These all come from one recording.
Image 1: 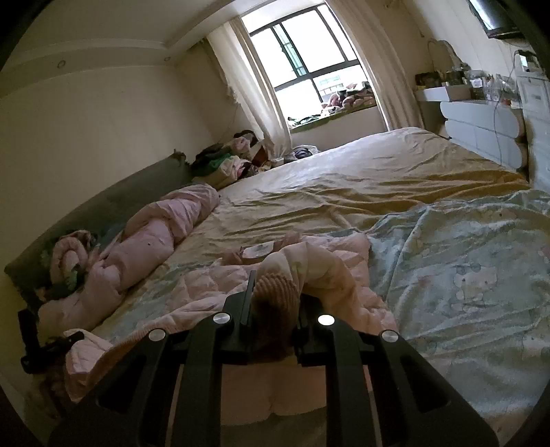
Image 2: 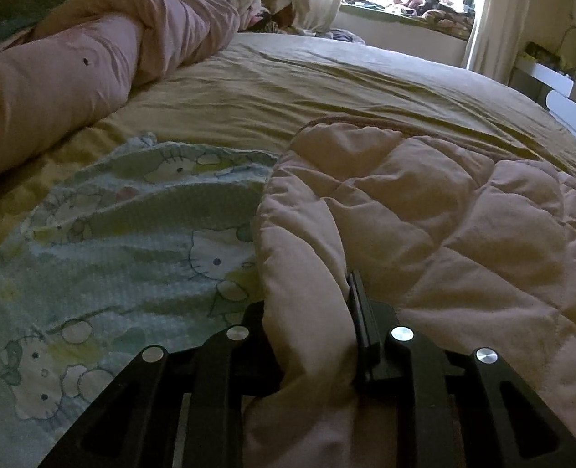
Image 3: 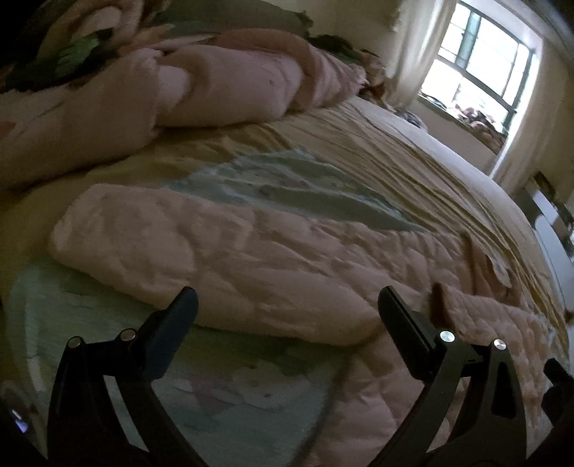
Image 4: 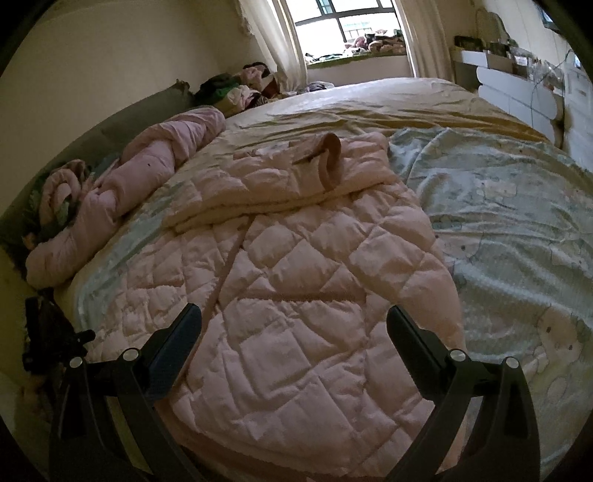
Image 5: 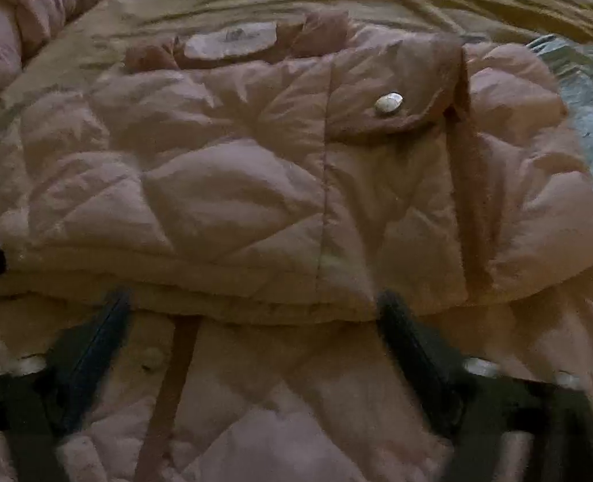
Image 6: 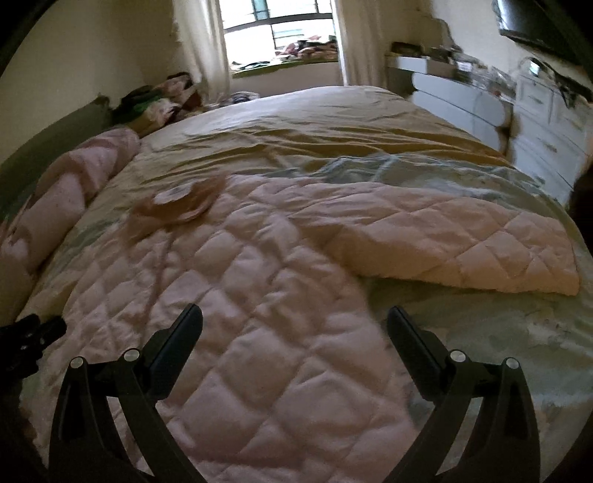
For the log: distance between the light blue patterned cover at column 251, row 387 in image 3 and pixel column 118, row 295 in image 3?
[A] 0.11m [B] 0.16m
B
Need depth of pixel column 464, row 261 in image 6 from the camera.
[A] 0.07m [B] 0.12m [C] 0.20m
C
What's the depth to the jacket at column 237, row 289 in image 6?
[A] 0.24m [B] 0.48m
A
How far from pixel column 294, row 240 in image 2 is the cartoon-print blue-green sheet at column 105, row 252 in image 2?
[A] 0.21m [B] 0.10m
A
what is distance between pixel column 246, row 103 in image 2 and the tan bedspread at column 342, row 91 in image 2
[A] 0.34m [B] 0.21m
B
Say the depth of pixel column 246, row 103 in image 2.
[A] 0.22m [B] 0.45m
B
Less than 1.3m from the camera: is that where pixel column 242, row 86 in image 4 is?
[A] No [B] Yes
A
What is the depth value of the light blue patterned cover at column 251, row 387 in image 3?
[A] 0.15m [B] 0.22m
A
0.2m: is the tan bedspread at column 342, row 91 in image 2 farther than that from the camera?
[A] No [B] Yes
B
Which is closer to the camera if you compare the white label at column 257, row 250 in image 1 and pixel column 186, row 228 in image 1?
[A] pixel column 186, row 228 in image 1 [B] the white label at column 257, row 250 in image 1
B
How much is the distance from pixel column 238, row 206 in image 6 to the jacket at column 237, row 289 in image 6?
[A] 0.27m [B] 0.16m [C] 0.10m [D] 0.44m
B
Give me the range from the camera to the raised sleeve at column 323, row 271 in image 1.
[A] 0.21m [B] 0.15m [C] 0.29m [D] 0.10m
D
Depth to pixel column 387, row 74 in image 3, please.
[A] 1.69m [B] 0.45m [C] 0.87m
A
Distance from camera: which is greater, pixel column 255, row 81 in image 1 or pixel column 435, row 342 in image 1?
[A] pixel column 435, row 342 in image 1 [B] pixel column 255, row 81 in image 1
B
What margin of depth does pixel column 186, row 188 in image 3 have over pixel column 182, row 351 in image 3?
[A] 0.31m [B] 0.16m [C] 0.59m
B
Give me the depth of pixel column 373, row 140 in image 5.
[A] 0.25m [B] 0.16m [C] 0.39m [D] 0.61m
B
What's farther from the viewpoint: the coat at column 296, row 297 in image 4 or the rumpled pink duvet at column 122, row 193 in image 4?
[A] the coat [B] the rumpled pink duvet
B
